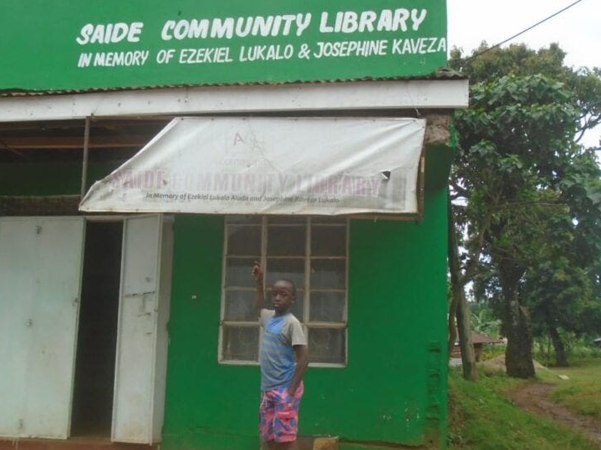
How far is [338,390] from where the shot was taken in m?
5.37

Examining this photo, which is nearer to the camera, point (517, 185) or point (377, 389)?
point (377, 389)

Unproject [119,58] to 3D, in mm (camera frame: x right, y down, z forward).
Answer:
(-1704, -1562, 5891)

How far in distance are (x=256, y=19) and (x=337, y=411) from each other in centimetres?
356

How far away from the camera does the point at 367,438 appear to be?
527 cm

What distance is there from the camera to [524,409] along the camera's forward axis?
1177 centimetres

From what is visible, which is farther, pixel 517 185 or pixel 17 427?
pixel 517 185

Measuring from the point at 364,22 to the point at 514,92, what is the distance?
428cm

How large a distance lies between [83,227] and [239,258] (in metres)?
1.58

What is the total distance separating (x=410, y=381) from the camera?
531 cm

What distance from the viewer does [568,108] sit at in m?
8.91

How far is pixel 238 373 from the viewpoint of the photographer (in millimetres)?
5500

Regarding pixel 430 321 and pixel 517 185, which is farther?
pixel 517 185

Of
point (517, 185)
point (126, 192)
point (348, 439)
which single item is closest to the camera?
point (126, 192)

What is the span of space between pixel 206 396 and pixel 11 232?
2532 millimetres

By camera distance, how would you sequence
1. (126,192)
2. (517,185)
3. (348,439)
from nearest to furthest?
(126,192) → (348,439) → (517,185)

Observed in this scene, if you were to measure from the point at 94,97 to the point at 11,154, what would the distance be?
178 centimetres

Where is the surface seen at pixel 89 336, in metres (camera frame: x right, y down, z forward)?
(-2.62, 1.38, 7.80)

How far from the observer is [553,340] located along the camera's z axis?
106 ft

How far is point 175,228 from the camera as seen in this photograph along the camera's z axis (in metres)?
5.81

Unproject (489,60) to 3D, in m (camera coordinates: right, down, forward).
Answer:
(4.44, -3.87, 14.90)

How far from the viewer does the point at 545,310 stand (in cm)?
2827

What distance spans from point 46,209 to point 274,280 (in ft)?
7.94
